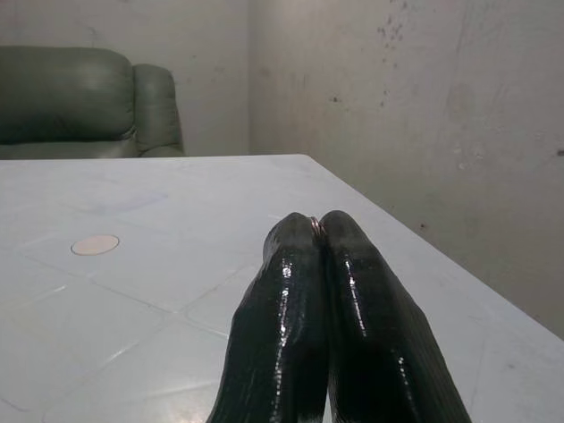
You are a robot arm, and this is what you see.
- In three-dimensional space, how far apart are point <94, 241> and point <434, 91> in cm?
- Estimated: 55.7 centimeters.
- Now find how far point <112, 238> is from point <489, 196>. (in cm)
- Roughly 50.3 centimeters.
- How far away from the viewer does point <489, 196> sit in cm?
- Looks like 51.5 centimeters.
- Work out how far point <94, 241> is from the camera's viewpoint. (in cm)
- 41.4 centimeters from the camera.
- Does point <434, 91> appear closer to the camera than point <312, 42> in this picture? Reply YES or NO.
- YES
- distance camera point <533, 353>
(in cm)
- Depth: 27.7 centimeters.
